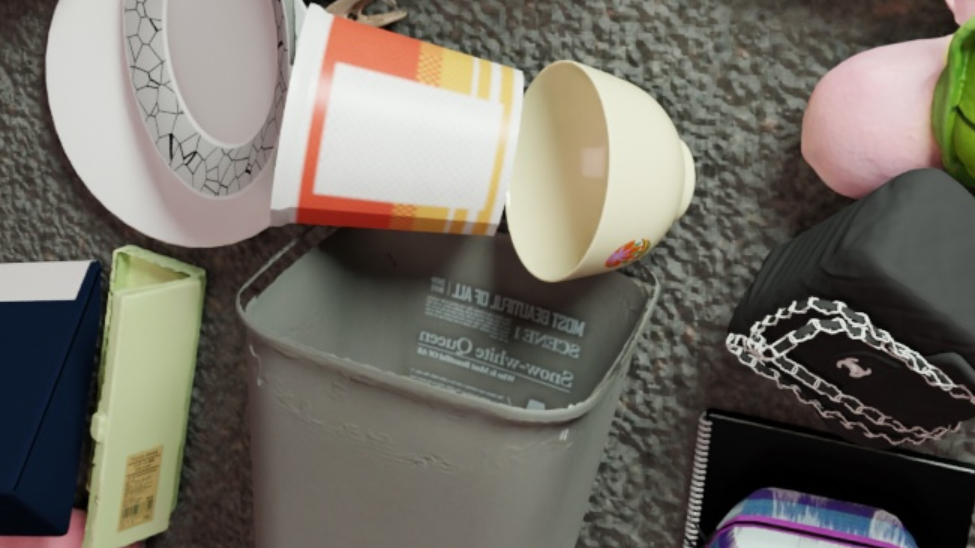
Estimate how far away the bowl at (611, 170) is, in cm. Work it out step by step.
Opposite edges: (566, 59), (566, 280)
Physical size ≈ 11.9 cm
Apparent size = 280 - 59 = 221 px
Focal length ≈ 1380 px
Distance from the camera = focal length * physical size / apparent size = 1380 * 11.9 / 221 = 74.3 cm
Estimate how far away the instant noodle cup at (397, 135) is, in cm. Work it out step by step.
Opposite edges: (283, 112), (515, 155)
Physical size ≈ 13.0 cm
Apparent size = sqrt((515 - 283)^2 + (155 - 112)^2) = 236 px
Distance from the camera = focal length * physical size / apparent size = 1380 * 13.0 / 236 = 76.0 cm
